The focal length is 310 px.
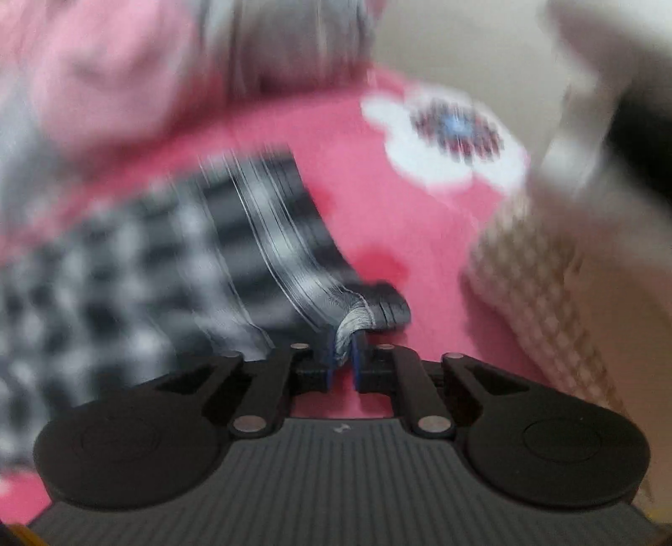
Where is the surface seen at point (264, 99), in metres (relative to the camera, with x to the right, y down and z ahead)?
(-0.092, -0.199, 0.328)

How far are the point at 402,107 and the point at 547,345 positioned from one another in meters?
0.352

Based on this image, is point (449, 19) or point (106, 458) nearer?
point (106, 458)

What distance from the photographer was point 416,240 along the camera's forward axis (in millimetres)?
243

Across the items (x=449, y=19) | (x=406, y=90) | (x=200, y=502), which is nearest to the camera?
(x=200, y=502)

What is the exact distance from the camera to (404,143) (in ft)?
1.064

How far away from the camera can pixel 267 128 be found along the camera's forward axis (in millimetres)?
319

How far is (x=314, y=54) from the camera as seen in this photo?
0.948 ft

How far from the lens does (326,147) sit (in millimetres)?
308

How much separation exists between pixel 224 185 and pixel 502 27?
104.6 cm

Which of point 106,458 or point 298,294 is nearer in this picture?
point 106,458

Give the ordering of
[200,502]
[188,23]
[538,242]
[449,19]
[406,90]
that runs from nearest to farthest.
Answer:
[200,502]
[538,242]
[188,23]
[406,90]
[449,19]

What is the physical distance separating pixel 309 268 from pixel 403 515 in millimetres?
189

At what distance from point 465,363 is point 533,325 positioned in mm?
114

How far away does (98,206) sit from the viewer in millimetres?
237

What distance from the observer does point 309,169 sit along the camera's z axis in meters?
0.285

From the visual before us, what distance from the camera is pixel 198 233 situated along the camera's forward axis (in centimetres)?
23.0

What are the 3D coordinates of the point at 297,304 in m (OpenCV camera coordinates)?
(-0.029, 0.025, 0.202)

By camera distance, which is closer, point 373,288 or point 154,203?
point 373,288

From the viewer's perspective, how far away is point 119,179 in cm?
25.5

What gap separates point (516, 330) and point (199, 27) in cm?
36.2

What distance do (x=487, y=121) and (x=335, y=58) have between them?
0.227 m

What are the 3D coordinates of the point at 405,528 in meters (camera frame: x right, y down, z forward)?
(0.010, 0.040, 0.034)
